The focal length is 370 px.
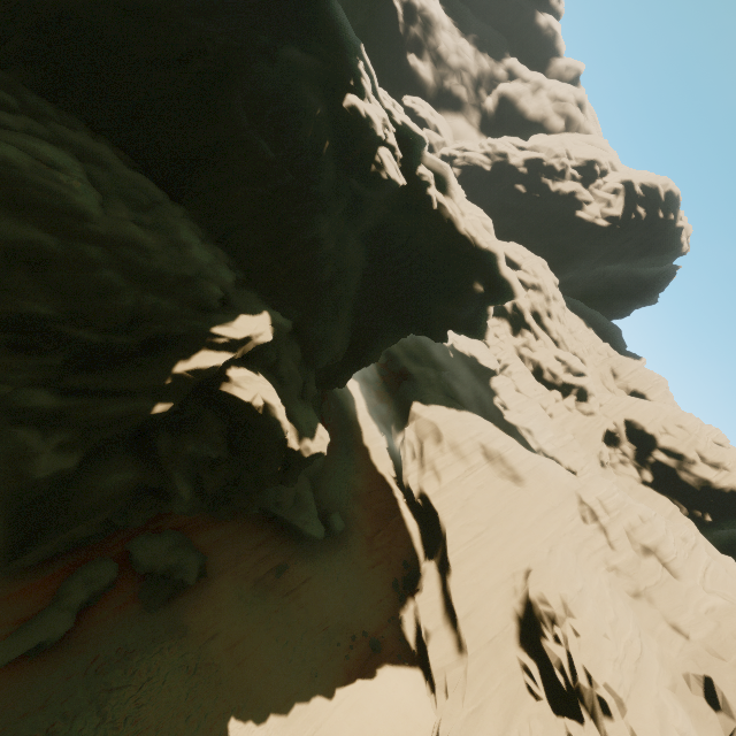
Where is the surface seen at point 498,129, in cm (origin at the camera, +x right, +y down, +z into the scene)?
(2591, -4738, 7306)

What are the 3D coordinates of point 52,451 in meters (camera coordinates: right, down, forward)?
(-7.77, 2.05, 9.05)

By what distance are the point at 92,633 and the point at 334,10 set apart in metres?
26.2

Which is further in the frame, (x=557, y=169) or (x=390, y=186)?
(x=557, y=169)

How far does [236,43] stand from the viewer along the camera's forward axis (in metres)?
13.5

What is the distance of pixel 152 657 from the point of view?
602 inches

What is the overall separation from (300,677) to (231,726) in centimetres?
373

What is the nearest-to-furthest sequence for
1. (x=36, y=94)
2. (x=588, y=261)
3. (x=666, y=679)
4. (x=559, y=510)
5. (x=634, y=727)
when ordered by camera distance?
(x=36, y=94) → (x=634, y=727) → (x=666, y=679) → (x=559, y=510) → (x=588, y=261)

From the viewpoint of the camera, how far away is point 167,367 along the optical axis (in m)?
11.0

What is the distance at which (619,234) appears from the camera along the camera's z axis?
60.2 meters

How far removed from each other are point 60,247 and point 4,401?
4228mm

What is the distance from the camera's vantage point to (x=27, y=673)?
1194 cm

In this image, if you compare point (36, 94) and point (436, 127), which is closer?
point (36, 94)

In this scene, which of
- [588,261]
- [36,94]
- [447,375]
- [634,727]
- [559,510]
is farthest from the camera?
[588,261]

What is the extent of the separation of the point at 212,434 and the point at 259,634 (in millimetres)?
12415

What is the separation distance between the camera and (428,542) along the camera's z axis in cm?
2902

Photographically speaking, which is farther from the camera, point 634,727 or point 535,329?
point 535,329

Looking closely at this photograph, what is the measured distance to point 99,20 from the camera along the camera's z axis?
11.9 metres

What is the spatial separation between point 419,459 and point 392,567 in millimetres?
9408

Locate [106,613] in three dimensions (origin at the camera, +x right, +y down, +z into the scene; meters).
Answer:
(-10.34, 9.70, 14.54)

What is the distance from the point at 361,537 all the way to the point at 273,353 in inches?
690

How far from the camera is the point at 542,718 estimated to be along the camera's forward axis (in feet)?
60.2

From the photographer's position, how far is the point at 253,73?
13.5 meters
